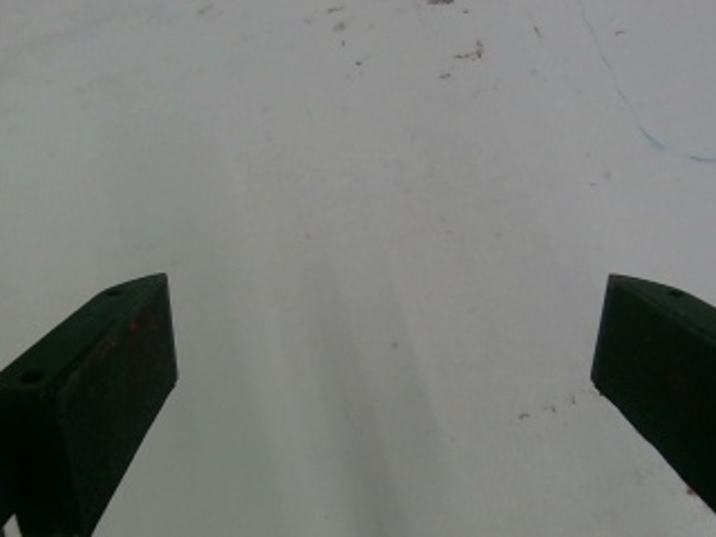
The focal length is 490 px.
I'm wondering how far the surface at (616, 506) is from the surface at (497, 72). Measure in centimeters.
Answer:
19.1
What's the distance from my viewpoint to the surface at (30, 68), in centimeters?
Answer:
22.8
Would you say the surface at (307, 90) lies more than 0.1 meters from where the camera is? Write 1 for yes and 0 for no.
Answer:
1
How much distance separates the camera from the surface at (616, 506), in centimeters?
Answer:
18.7
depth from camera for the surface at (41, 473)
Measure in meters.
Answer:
0.060
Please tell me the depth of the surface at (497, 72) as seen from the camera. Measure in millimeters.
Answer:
232
